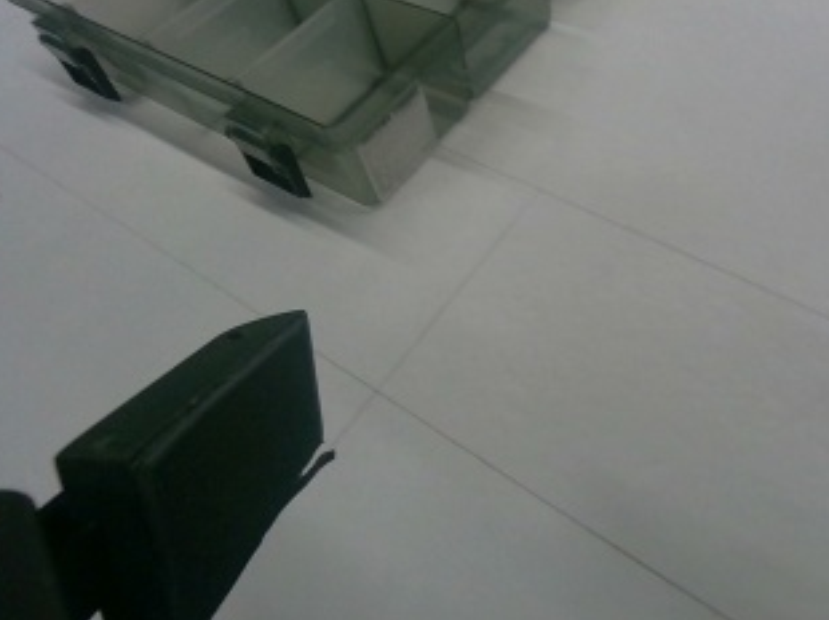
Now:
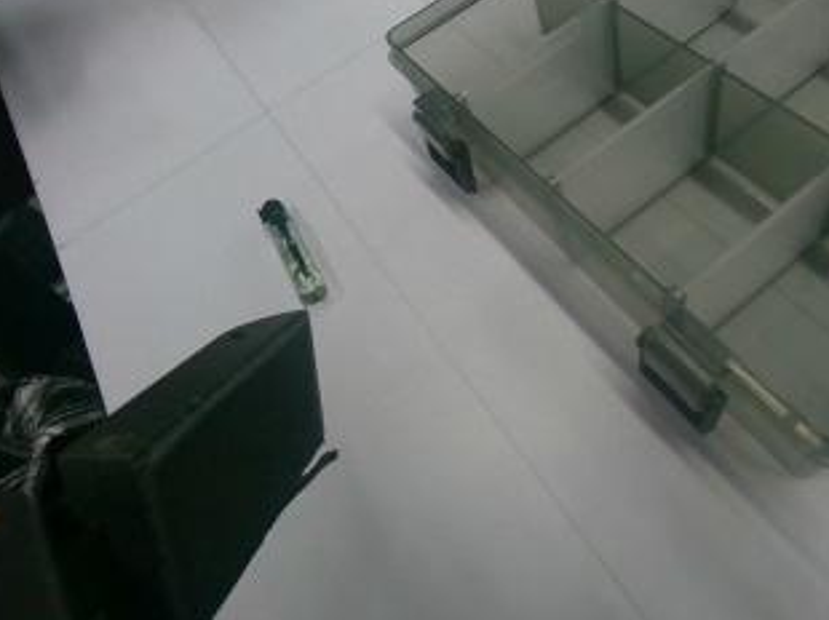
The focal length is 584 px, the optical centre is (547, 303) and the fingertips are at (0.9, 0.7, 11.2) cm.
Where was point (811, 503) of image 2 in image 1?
[385, 222]
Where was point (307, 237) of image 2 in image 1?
out of view
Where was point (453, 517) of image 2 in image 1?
[117, 311]
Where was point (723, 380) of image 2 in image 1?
[274, 131]
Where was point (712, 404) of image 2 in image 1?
[280, 153]
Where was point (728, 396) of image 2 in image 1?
[290, 145]
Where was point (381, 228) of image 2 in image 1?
[36, 146]
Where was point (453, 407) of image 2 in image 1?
[112, 244]
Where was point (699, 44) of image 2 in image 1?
out of view
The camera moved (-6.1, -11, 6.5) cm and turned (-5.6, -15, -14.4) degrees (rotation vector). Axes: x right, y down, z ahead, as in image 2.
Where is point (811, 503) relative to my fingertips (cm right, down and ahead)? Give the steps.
In image 1: (385, 222)
Lens distortion: small
Without the rotation = (385, 222) rotated by (5.6, 15, 14.4) degrees = (571, 148)
Disparity in y = 148 - 503 = -355 px
Pixels from centre = 148 - 303 = -155 px
Depth = (focal length * move down - pixels from centre * move ahead) / disparity = (584 * (-11) - (-155) * 6.5) / (-355) = (-6424 - (-1007.5)) / (-355) = -5416.5 / (-355) = 15.3 cm
Right of the camera = (x - centre x) * depth / focal length = (811 - 547) * 15.3 / 584 = 6.9 cm
Down from the camera = (y - centre y) * depth / focal length = (503 - 303) * 15.3 / 584 = 5.2 cm
From the fingertips = (right, down, depth) - fingertips = (6.9, 5.2, 15.3) - (0.9, 0.7, 11.2) = (6.0, 4.5, 4.1) cm
Between the fingers? no
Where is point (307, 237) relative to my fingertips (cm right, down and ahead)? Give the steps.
In image 1: out of view, so can't triangulate
Depth by eye ~ 22.4 cm
Right of the camera = (x - centre x) * depth / focal length = (307 - 547) * 22.4 / 584 = -9.2 cm
Down from the camera = (y - centre y) * depth / focal length = (237 - 303) * 22.4 / 584 = -2.5 cm
From the fingertips = (right, down, depth) - fingertips = (-9.2, -2.5, 22.4) - (0.9, 0.7, 11.2) = (-10.1, -3.2, 11.2) cm
Between the fingers? no
